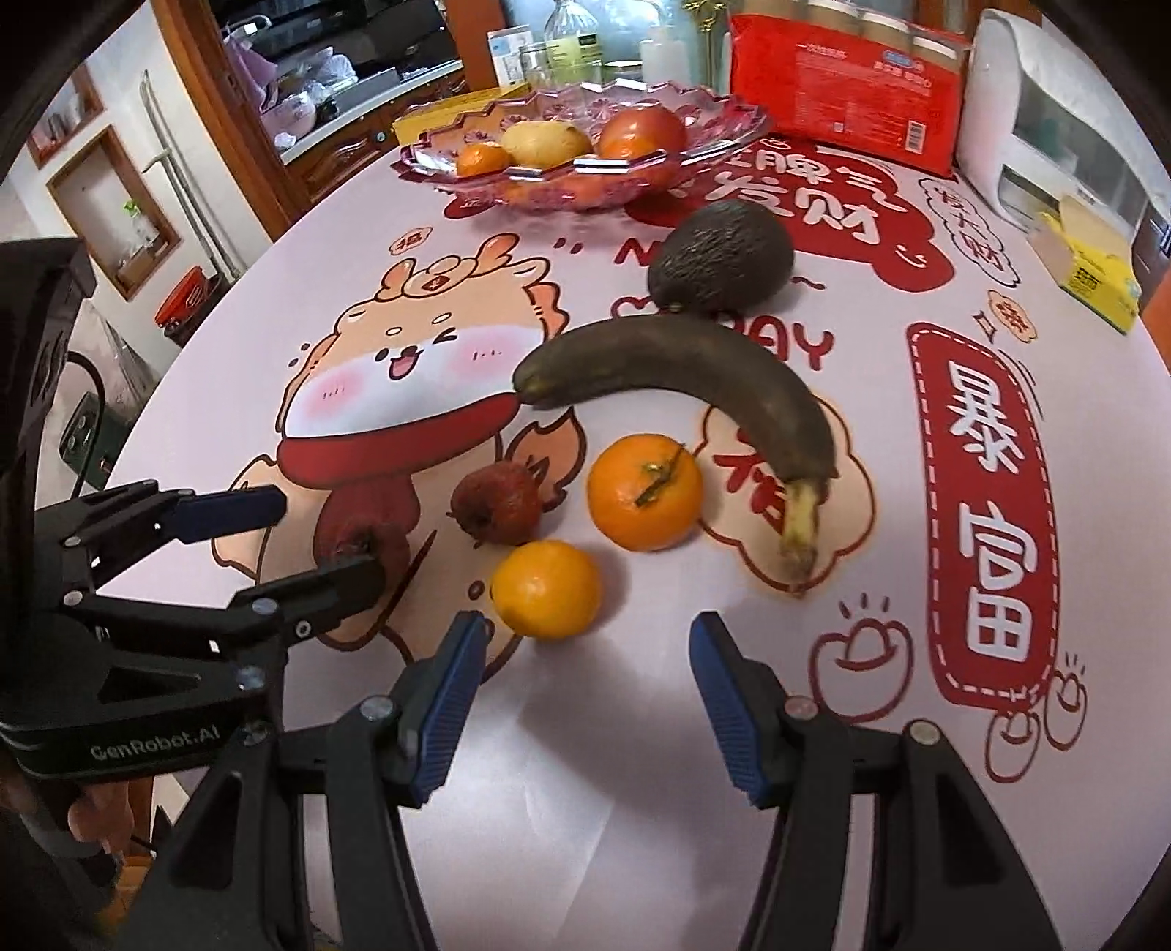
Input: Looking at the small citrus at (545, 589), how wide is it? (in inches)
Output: 1.4
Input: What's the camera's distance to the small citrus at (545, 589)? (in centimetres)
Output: 13.1
